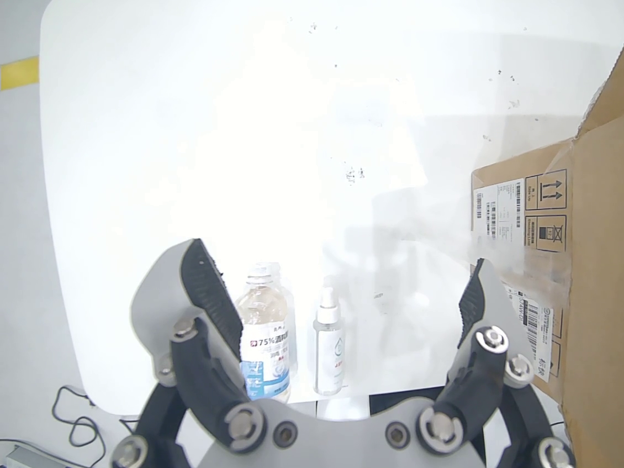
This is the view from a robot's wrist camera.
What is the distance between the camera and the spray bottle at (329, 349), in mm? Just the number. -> 333
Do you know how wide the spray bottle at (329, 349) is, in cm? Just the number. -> 3.7
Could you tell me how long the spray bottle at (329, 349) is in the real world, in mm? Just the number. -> 153
